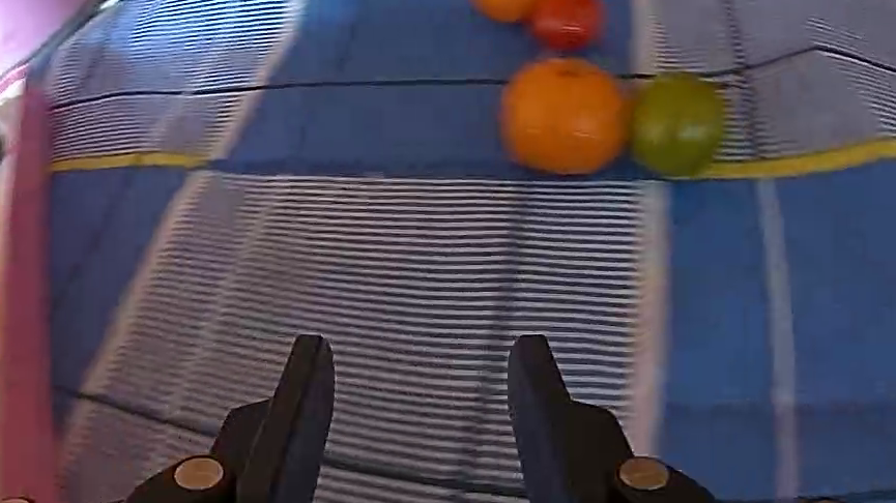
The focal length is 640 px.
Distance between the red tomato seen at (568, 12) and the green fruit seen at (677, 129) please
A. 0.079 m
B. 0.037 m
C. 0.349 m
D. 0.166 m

A

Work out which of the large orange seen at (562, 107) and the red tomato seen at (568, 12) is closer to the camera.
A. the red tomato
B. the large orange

B

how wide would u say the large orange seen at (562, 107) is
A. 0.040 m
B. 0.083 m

A

